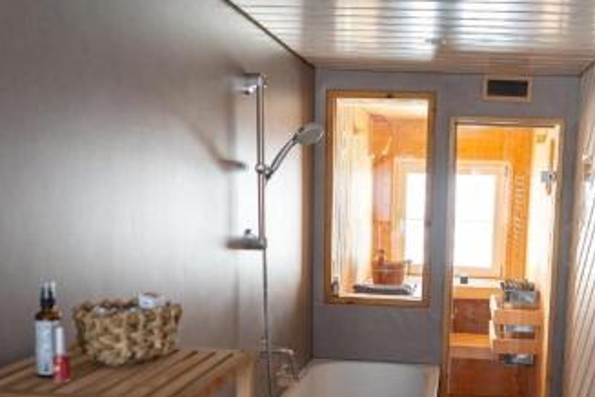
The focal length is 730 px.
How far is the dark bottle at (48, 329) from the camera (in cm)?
125.0
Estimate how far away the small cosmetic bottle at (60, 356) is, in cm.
125.1
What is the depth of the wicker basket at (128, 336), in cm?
134.1
